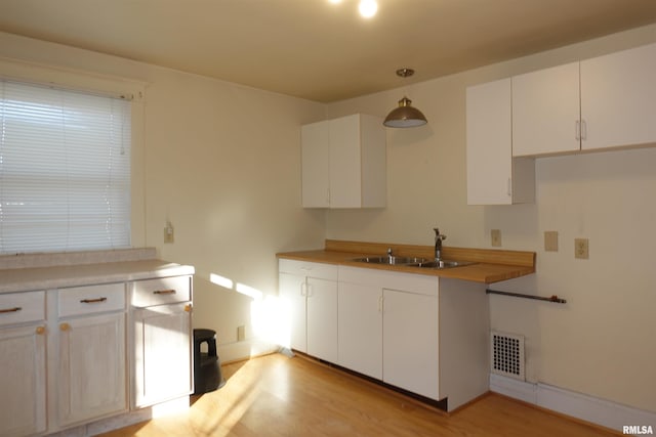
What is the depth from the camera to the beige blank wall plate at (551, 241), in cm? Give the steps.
Opposite edges: (550, 231), (550, 251)
Real size across the line of sight ≈ 13.8 cm
Size in pixels = 251 − 231 = 20 px
Focal length ≈ 440 px
Depth = focal length × real size / size in pixels = 440 × 13.8 / 20 = 303.6 cm
